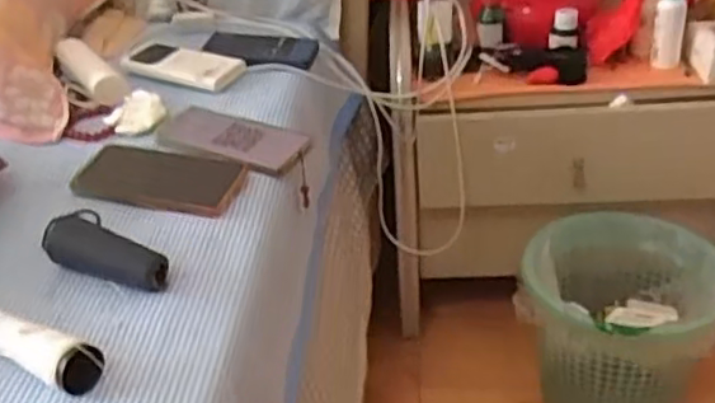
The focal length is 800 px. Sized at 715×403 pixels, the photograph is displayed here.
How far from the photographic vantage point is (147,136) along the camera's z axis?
828 millimetres

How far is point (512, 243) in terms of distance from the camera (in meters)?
1.220

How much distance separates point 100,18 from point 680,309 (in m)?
0.871

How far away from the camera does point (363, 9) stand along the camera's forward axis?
1306 millimetres

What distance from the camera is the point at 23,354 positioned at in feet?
1.805

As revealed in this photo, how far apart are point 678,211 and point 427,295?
38.9cm

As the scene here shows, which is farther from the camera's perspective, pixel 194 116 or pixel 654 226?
pixel 654 226

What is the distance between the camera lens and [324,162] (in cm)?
96.9

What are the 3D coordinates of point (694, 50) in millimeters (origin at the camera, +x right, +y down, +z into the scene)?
(453, -204, 1109)

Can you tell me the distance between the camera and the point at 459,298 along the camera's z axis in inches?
51.85

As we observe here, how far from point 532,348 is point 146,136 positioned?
72.9 centimetres

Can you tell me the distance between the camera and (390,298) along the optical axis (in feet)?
4.137

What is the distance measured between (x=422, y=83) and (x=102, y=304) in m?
0.614

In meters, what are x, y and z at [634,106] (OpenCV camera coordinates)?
(0.370, -0.128, 1.096)

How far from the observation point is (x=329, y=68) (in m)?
1.021

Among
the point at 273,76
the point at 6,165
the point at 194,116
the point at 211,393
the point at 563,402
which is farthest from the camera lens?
the point at 563,402

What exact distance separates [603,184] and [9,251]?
31.90 inches

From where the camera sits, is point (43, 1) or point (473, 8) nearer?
point (43, 1)

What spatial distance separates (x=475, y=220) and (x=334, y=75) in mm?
325

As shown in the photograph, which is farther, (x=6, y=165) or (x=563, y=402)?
(x=563, y=402)

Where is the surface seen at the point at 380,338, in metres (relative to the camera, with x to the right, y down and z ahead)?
(0.035, 0.217, 1.262)

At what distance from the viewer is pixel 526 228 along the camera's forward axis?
1205mm

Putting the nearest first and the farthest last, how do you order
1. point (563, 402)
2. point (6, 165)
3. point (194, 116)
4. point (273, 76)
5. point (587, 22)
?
point (6, 165)
point (194, 116)
point (273, 76)
point (563, 402)
point (587, 22)
